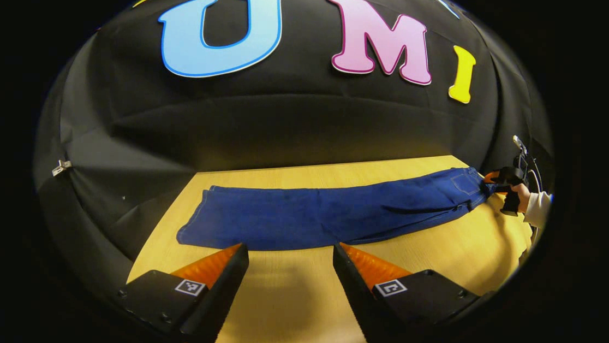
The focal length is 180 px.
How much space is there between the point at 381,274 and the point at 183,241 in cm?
36.3

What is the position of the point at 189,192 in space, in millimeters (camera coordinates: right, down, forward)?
(-334, 72, 428)

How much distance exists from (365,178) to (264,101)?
36.9cm

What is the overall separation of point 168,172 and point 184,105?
274mm

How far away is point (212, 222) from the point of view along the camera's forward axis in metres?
0.330

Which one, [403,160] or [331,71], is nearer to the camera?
[331,71]

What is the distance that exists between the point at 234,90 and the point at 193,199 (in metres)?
0.334

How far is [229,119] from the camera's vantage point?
1.244ft

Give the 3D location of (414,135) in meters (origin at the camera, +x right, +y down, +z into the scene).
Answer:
(0.386, -0.140, 0.511)

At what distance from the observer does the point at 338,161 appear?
0.560 metres

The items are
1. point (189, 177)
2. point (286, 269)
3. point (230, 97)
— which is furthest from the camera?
point (189, 177)

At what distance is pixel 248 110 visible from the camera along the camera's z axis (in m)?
0.372

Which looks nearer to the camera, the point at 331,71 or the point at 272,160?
the point at 331,71

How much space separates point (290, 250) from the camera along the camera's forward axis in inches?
11.08

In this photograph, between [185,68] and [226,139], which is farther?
[226,139]

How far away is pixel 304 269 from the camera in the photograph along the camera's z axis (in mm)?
244

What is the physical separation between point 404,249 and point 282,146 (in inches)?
16.38

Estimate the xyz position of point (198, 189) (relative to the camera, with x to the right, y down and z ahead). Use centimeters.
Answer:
(-30.8, 6.3, 44.0)

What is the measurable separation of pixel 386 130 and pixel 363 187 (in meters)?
0.215

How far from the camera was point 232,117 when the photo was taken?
1.240 ft

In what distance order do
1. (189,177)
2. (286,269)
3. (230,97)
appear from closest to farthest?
(286,269) < (230,97) < (189,177)

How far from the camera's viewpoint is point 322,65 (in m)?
0.320

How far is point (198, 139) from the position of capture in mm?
402
